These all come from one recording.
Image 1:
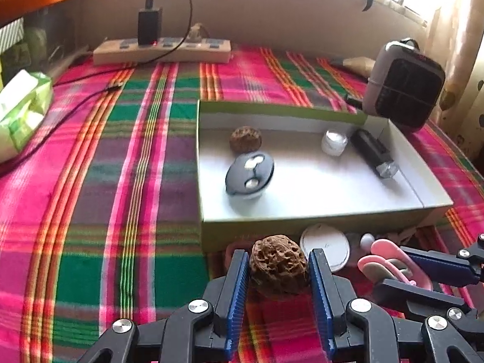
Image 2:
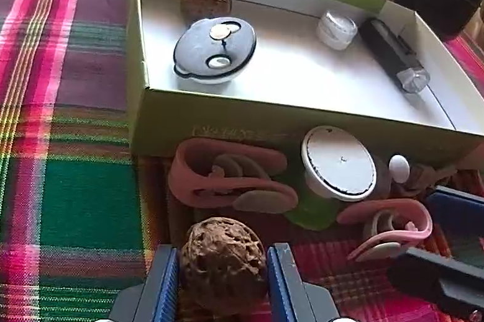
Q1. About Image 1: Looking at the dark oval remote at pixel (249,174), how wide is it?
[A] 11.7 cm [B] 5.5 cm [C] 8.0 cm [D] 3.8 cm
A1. D

